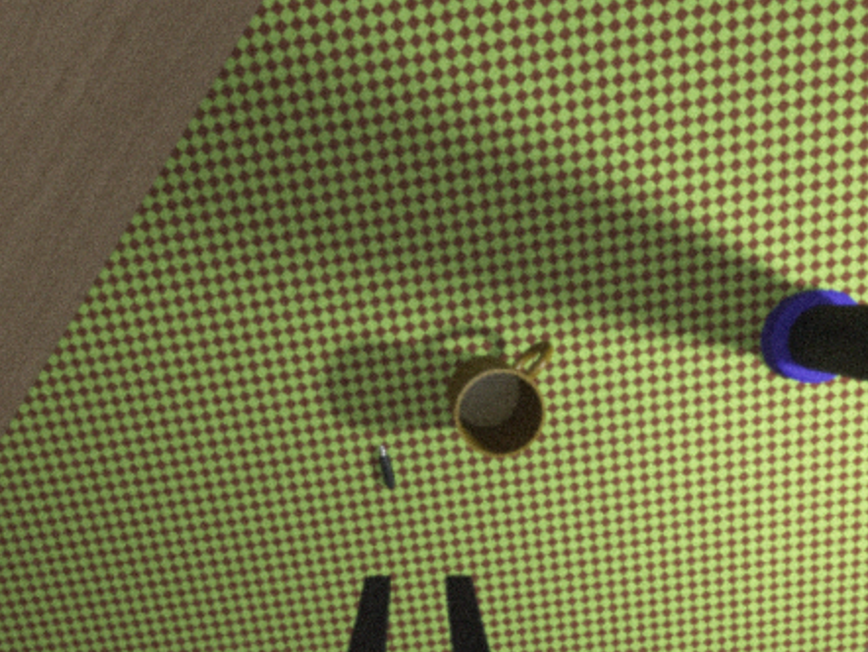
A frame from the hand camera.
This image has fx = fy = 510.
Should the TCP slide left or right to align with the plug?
Left.

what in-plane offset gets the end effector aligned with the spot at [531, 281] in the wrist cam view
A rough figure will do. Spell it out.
Eleven centimetres to the right; eight centimetres up.

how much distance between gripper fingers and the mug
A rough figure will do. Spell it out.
Forty-one centimetres.

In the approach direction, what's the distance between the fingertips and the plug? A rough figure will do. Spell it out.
Thirty-nine centimetres.

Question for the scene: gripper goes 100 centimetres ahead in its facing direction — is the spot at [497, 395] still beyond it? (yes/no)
No.

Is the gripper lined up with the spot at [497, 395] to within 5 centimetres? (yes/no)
No.

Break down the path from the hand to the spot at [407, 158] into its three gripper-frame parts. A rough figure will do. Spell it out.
One centimetre to the left; nineteen centimetres up; forty centimetres forward.

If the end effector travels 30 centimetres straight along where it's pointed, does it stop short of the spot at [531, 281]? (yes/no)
Yes.

